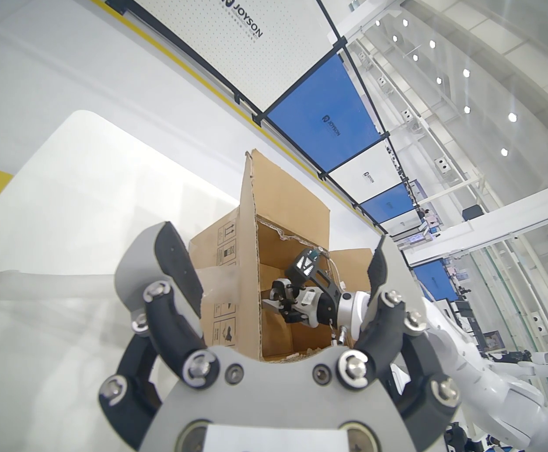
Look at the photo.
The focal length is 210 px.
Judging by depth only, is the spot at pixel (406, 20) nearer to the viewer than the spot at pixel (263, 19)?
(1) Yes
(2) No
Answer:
(2)
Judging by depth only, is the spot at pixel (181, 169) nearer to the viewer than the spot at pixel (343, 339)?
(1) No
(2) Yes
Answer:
(1)
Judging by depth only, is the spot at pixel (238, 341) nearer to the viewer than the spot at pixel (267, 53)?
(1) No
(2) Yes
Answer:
(2)
